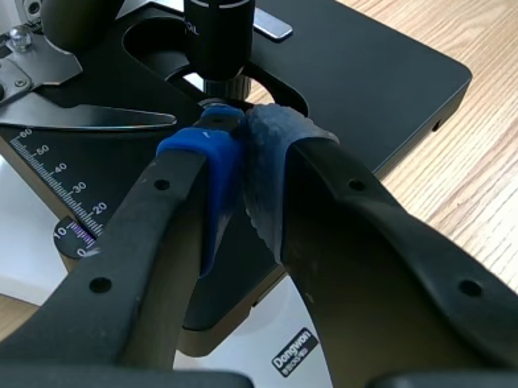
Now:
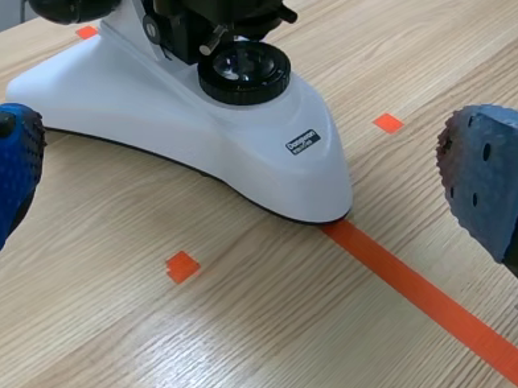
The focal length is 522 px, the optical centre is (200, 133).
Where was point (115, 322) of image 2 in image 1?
out of view
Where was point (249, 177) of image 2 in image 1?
out of view
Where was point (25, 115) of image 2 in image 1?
on the gripper
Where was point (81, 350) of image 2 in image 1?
out of view
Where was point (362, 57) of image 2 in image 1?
hidden
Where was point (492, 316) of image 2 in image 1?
out of view
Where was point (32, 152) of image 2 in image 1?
on the gripper
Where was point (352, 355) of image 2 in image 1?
out of view
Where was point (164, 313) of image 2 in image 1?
out of view
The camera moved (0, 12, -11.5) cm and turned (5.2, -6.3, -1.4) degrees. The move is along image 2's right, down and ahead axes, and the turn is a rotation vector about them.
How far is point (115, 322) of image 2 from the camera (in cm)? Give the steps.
Match in image 1: out of view, so can't triangulate
Depth ≈ 31.4 cm
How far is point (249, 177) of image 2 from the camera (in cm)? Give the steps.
Match in image 1: out of view, so can't triangulate
Depth ≈ 34.9 cm
